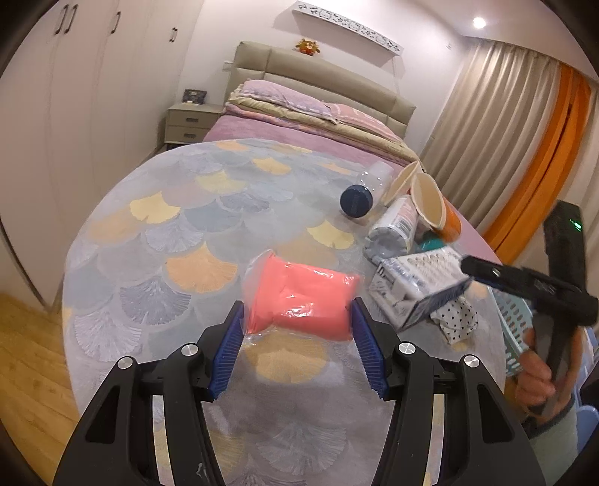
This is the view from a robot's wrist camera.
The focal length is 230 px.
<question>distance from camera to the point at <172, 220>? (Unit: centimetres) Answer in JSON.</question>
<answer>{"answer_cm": 19.7}</answer>
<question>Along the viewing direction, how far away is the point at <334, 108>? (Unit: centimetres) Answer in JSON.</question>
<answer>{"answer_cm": 158.8}</answer>
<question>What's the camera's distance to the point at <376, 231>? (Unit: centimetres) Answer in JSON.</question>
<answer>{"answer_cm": 22.8}</answer>
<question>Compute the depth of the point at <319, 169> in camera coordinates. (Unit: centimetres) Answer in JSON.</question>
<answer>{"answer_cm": 38.2}</answer>
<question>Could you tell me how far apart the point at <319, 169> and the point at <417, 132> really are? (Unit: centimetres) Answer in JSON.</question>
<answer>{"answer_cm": 267.8}</answer>
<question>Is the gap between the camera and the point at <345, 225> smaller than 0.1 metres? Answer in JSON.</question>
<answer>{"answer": false}</answer>
